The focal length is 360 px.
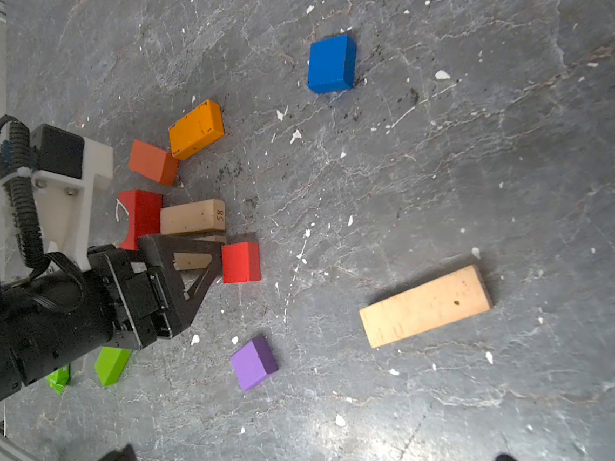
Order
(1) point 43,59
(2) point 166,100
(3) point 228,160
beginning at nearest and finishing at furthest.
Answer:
1. (3) point 228,160
2. (2) point 166,100
3. (1) point 43,59

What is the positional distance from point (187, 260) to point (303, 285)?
9.9cm

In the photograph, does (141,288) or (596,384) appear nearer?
(596,384)

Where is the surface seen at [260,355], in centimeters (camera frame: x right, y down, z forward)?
(-3.7, 9.3, 27.7)

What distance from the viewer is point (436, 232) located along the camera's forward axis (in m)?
0.226

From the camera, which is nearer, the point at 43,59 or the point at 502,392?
the point at 502,392

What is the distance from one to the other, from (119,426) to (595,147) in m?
0.485

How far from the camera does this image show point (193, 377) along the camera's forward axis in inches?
13.27

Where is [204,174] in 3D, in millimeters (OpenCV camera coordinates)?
(-97, -47, 348)

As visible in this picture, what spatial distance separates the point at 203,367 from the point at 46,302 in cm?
15.2

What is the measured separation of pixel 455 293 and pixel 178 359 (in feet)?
0.888

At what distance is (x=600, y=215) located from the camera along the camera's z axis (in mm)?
183

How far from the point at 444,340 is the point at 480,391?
0.033 m

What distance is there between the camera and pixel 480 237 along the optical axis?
0.695ft

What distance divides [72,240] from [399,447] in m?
0.252

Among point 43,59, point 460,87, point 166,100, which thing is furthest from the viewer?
point 43,59

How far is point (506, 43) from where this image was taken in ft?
0.705

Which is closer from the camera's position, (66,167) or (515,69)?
(515,69)

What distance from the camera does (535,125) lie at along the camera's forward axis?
7.97 inches

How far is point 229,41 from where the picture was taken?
0.342m

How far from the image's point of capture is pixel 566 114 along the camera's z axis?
0.641ft

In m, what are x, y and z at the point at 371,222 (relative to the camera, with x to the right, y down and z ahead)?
(0.044, -0.004, 0.251)

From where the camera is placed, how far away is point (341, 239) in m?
0.263
